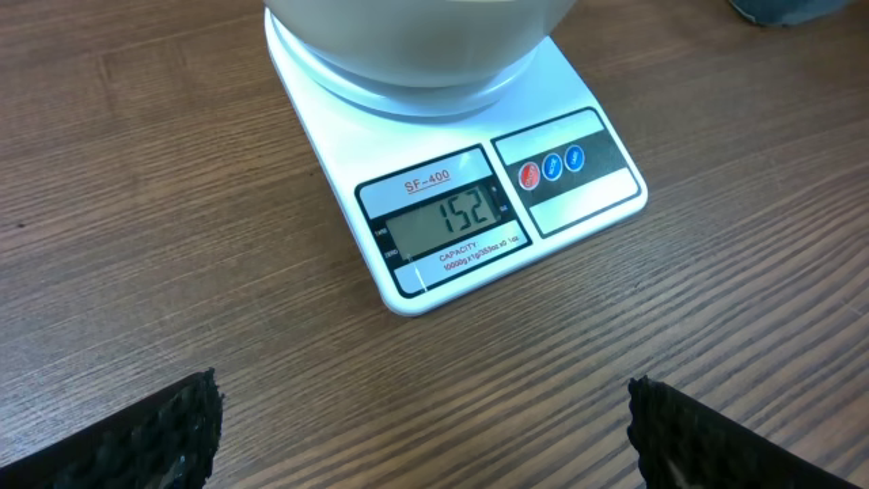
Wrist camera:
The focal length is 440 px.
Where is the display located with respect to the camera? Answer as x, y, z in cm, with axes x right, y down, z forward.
(0.7, -1.3, 20.1)
